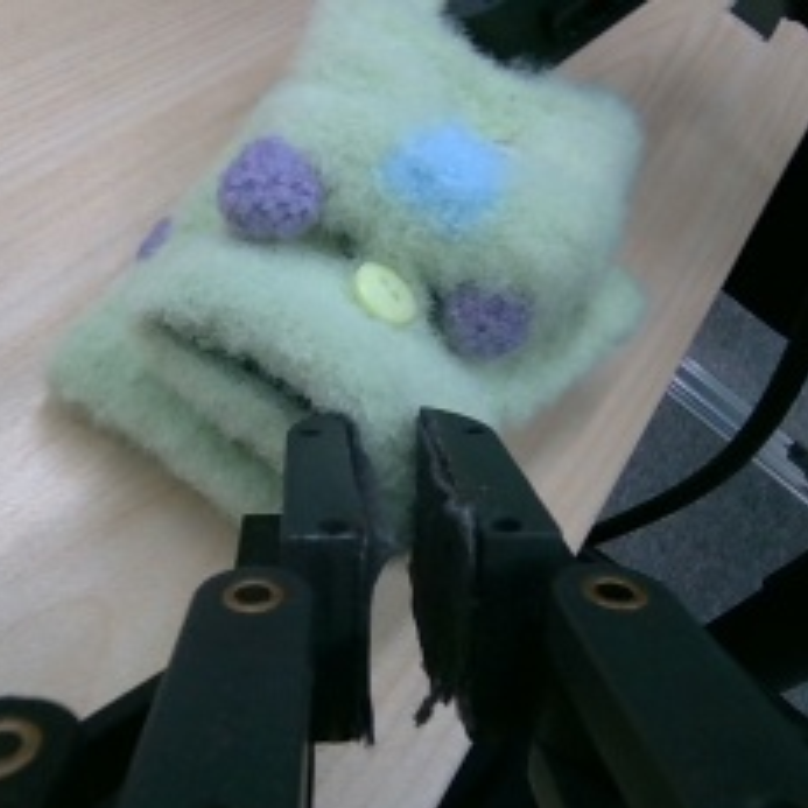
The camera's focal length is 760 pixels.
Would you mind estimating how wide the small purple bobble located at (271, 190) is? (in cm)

1.4cm

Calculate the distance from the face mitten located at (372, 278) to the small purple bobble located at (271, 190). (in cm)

1.8cm

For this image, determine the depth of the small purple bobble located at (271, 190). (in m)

0.098m

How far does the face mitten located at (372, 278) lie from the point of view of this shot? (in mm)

102mm

